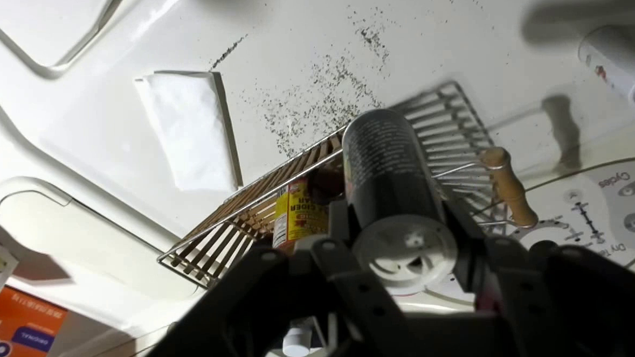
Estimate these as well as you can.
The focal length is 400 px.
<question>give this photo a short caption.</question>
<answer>a gripper reaches over a wire basket on a white surface scattered with dark specks.</answer>
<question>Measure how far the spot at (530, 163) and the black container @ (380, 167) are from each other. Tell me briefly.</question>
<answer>Close to 42.9 cm.</answer>
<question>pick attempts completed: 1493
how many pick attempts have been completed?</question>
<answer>1493 pick attempts</answer>
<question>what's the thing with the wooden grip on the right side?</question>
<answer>it's the handle of a metal wire basket.</answer>
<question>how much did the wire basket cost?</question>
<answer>can't tell from the photo</answer>
